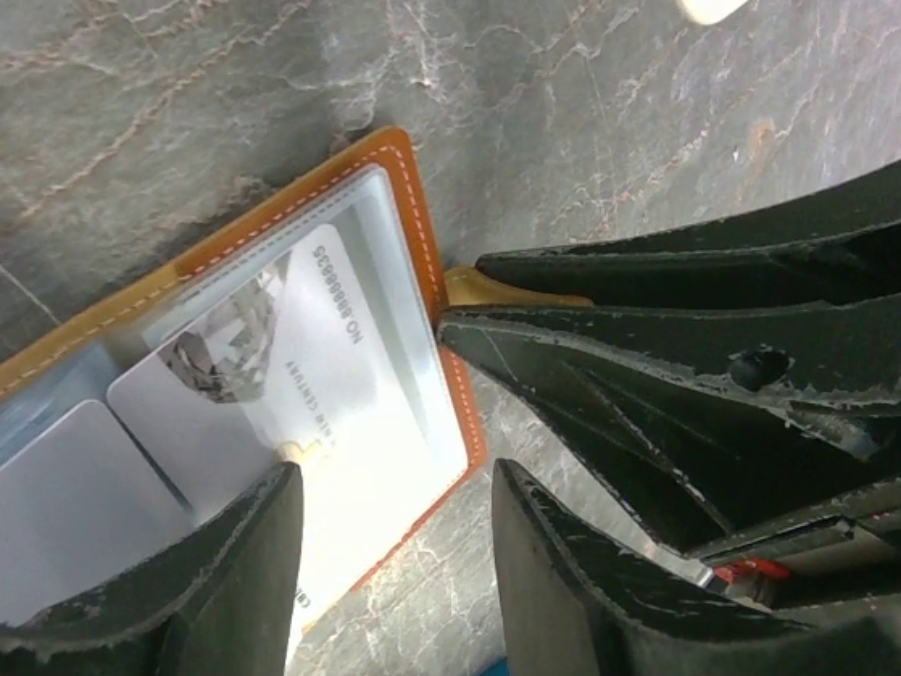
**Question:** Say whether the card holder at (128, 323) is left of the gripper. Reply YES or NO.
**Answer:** YES

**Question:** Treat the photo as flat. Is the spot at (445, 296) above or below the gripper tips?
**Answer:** The spot at (445, 296) appears above the gripper tips in the photo.

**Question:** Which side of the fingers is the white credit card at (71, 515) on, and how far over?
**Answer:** It comes to 5.3 cm to the left.

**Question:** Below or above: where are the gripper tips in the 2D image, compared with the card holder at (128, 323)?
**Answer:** The gripper tips appear below the card holder at (128, 323) in the 2D image.

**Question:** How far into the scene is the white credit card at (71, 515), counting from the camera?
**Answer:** Its depth is about 11.5 cm.

